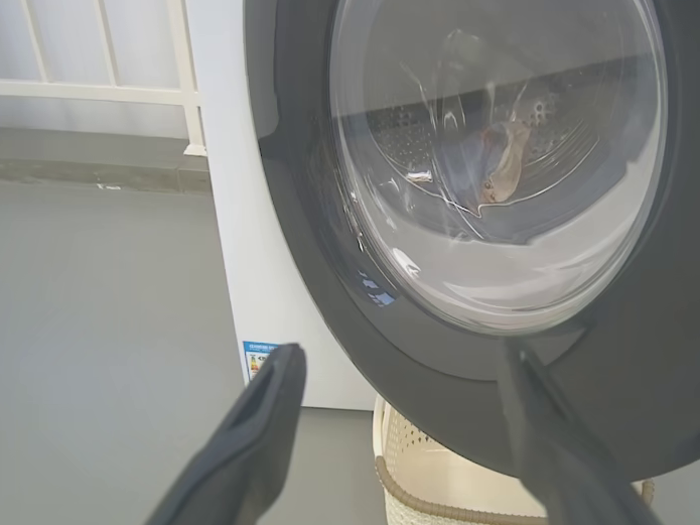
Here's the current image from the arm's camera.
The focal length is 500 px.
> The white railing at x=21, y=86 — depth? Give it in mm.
1261 millimetres
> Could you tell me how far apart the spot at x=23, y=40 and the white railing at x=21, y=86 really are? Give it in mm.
106 millimetres
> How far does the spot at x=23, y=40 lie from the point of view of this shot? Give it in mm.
1219 millimetres
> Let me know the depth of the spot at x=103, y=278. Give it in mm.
993 millimetres
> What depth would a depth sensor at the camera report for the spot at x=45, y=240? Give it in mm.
1106 millimetres
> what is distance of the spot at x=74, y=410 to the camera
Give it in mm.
721 millimetres
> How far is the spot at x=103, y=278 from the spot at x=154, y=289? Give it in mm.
108 millimetres
